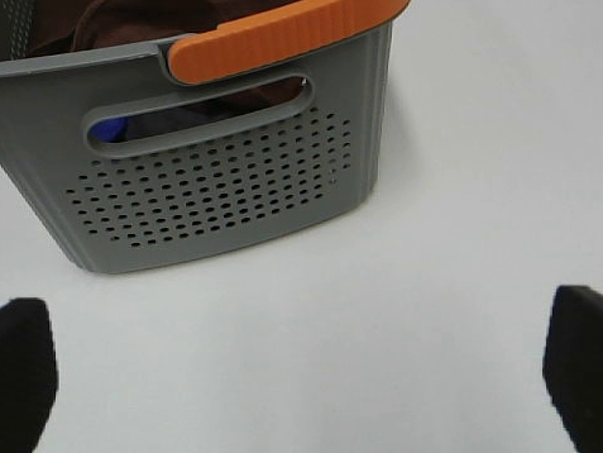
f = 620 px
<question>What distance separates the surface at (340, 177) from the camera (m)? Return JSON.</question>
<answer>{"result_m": 0.411}</answer>
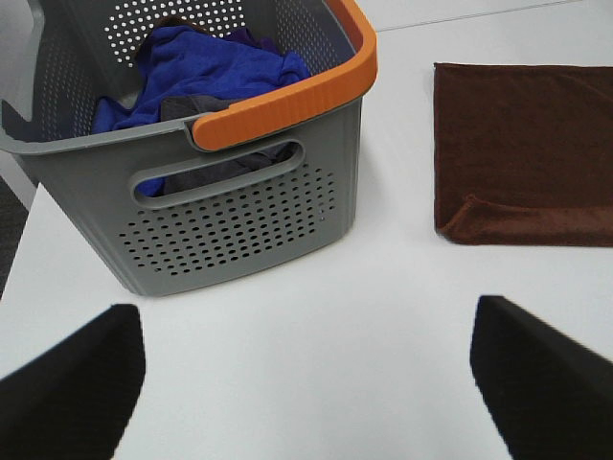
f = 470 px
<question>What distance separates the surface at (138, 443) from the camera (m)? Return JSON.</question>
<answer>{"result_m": 0.349}</answer>
